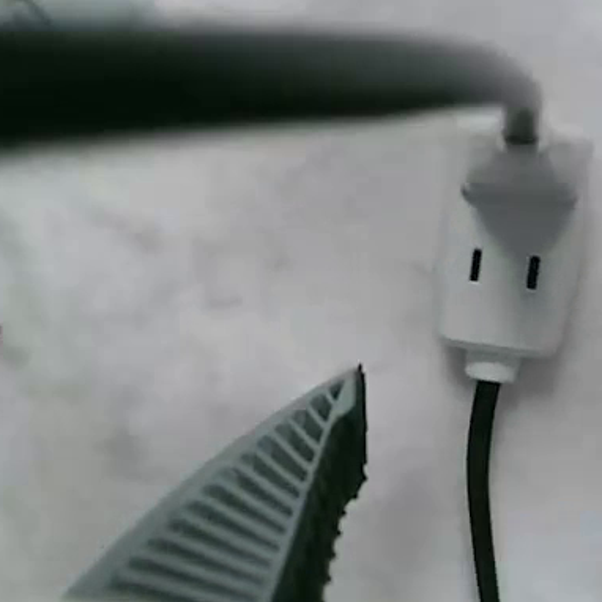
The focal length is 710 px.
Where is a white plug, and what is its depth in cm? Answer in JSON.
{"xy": [509, 259], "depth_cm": 15.8}
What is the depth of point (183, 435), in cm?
18.2
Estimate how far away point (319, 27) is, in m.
0.174
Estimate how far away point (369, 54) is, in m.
0.172
